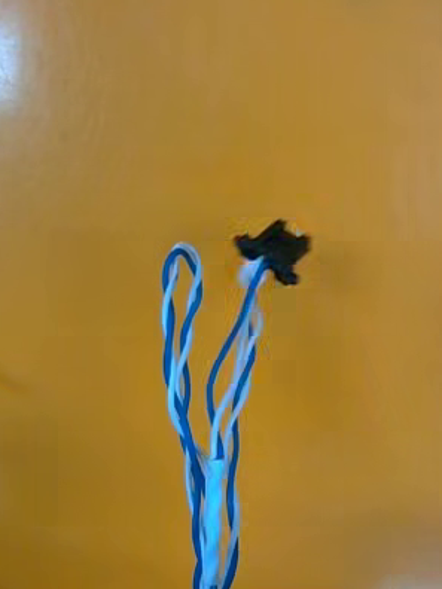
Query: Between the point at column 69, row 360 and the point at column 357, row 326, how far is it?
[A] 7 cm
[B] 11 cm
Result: [A] 7 cm
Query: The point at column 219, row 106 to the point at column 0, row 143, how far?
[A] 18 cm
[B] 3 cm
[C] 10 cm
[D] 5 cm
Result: [D] 5 cm
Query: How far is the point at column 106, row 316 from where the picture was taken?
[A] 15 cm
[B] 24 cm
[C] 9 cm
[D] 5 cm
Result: [A] 15 cm
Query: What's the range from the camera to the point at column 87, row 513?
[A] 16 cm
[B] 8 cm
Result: [A] 16 cm
